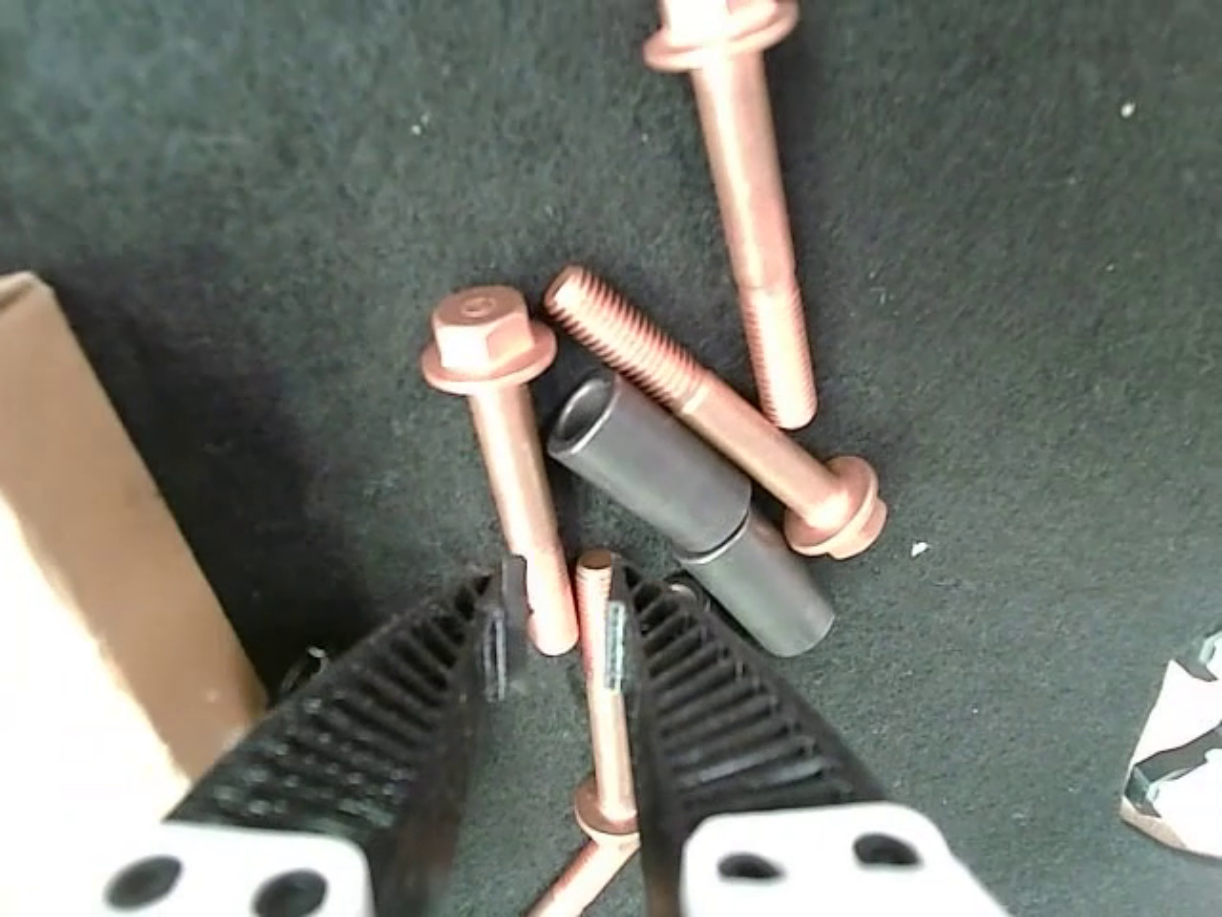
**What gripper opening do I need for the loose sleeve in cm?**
2.0 cm

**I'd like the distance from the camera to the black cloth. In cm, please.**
16.7 cm

